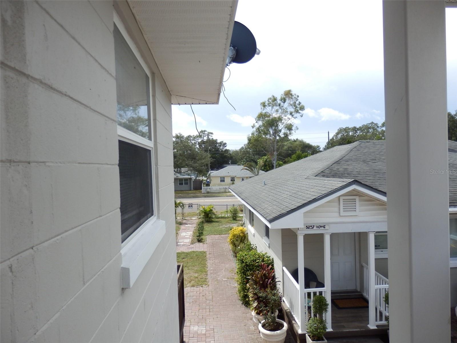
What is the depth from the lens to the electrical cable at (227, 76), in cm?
360.0
